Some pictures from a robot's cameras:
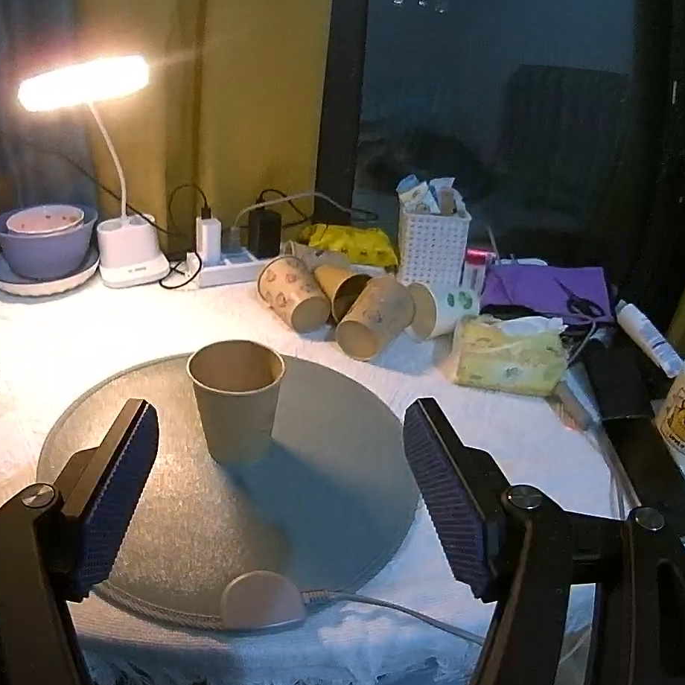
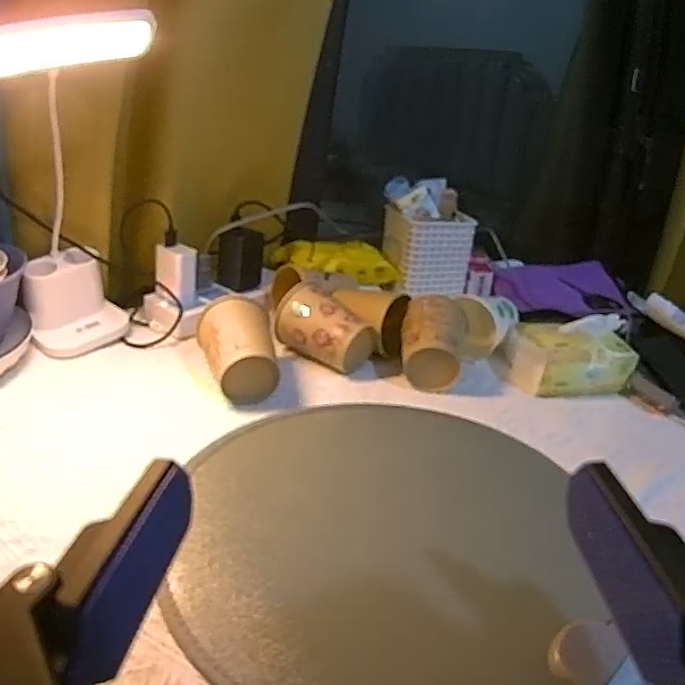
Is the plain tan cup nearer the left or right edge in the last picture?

left

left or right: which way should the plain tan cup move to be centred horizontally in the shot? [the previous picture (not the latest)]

right

